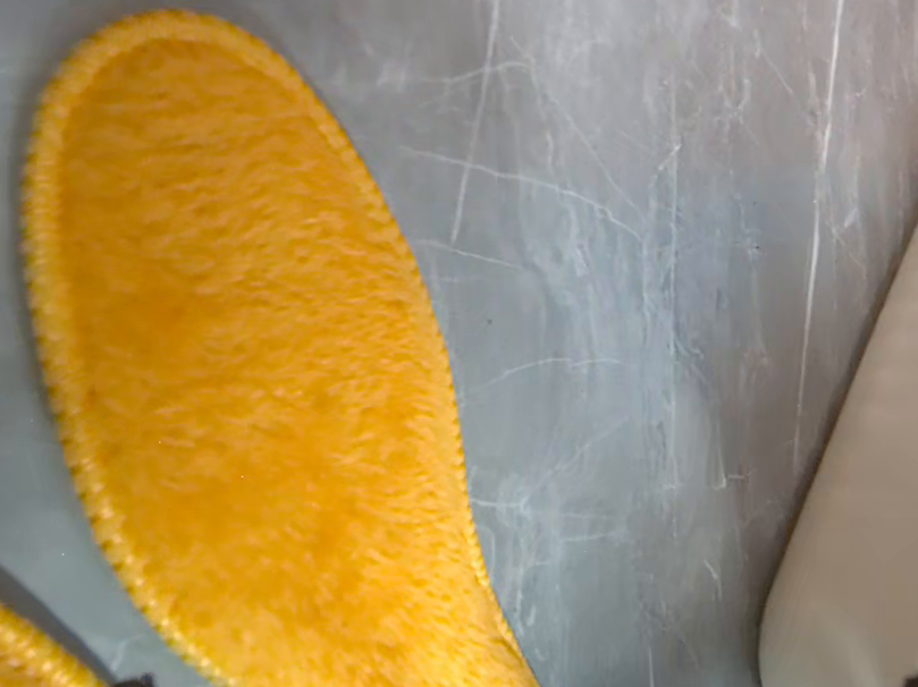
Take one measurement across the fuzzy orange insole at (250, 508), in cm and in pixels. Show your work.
Real size ≈ 7.5 cm
Endpoints: (108, 556), (458, 439)
Size in pixels = √((458 - 108)² + (556 - 439)²) = 369 px
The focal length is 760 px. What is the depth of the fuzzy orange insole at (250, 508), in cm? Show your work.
Depth = focal length · real size / size in pixels = 760 · 7.5 / 369 = 15.4 cm
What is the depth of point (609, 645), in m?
0.251
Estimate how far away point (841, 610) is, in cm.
29.8
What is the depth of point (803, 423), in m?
0.351
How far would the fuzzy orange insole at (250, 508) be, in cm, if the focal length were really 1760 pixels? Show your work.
Depth = focal length · real size / size in pixels = 1760 · 7.5 / 369 = 35.8 cm
